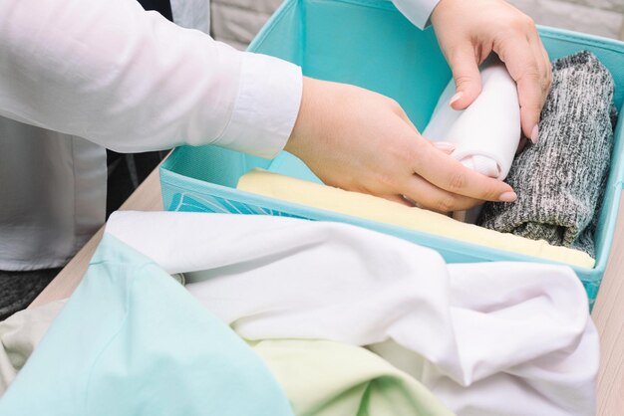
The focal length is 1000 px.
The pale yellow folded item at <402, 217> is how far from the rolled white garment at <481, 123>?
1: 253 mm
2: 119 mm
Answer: 2: 119 mm
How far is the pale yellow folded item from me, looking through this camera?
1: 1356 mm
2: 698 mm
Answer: 2: 698 mm
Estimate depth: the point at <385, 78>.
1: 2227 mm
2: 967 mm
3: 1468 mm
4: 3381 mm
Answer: 2: 967 mm
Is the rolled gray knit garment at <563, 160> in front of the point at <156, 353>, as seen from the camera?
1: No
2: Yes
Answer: 1: No
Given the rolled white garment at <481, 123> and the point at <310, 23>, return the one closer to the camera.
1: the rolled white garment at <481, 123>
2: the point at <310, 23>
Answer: 1: the rolled white garment at <481, 123>
